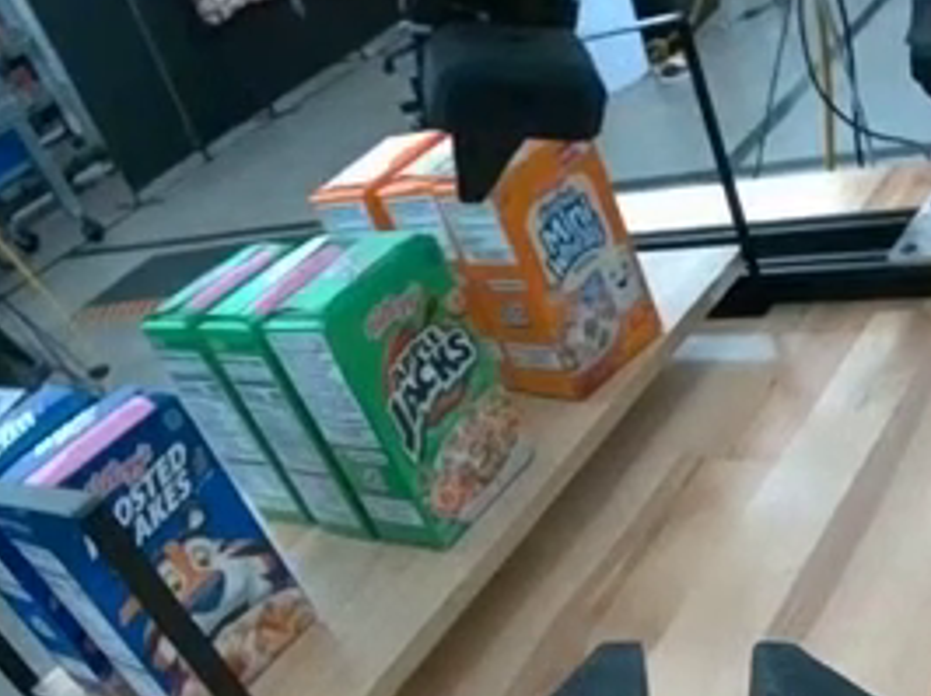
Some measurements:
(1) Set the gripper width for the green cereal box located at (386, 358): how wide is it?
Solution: It measures about 8.0 centimetres.
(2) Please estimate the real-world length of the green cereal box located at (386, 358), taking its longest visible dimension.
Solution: 13.5 centimetres, roughly.
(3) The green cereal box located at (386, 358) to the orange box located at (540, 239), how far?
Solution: I get 10.6 centimetres.
